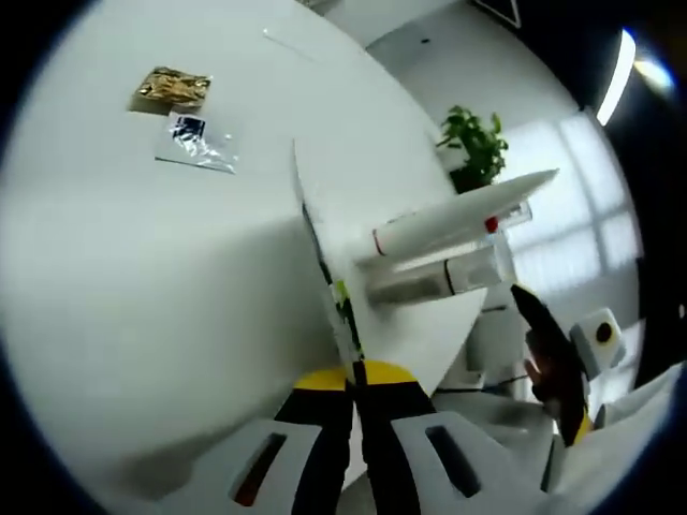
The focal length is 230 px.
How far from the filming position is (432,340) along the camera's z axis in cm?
30.0

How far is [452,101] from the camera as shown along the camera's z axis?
198.9 centimetres

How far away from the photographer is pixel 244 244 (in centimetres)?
13.6

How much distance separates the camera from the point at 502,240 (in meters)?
1.895

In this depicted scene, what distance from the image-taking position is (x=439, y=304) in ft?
1.172

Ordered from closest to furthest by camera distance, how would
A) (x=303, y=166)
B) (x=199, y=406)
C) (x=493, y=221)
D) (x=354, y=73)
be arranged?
(x=199, y=406)
(x=493, y=221)
(x=303, y=166)
(x=354, y=73)

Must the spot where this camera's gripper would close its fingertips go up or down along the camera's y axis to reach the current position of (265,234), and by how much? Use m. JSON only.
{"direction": "up", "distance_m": 0.065}

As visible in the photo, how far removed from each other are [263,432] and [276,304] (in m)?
0.100

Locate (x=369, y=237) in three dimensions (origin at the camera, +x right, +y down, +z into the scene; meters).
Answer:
(0.019, -0.016, 0.197)

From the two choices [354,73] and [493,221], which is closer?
[493,221]

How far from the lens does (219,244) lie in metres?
0.123

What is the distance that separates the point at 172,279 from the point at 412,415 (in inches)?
4.99

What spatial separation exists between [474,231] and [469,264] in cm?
4.2

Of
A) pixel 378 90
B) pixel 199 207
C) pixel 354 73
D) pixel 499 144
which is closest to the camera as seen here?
pixel 199 207

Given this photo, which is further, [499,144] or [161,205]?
[499,144]

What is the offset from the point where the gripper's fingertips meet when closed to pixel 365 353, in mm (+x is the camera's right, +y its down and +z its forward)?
(18, 37, 66)

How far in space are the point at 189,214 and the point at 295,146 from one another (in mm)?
128

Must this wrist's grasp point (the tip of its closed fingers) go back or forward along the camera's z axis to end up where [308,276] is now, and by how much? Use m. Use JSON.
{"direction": "forward", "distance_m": 0.045}

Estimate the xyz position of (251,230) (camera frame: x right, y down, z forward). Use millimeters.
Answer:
(-65, -17, 143)

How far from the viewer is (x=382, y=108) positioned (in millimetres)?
478

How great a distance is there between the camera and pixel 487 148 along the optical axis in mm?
721

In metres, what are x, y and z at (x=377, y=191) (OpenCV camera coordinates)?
(0.039, -0.087, 0.298)

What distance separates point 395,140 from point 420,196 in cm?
14.3

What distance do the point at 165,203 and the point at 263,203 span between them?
7.3 cm

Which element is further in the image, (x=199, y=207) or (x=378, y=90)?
(x=378, y=90)

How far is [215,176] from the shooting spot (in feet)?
0.426

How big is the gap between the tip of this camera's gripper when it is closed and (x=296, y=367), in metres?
0.042
